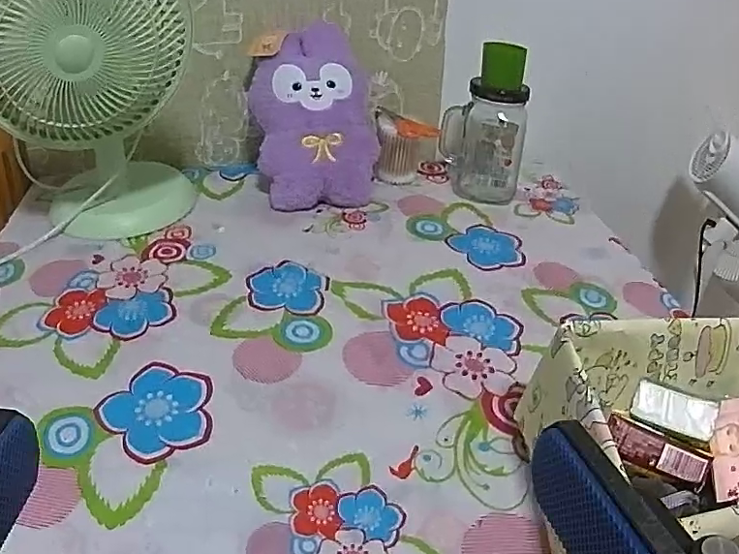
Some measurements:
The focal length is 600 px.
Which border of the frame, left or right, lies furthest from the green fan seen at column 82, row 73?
right
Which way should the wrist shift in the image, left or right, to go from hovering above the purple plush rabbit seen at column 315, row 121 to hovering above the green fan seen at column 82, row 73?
left
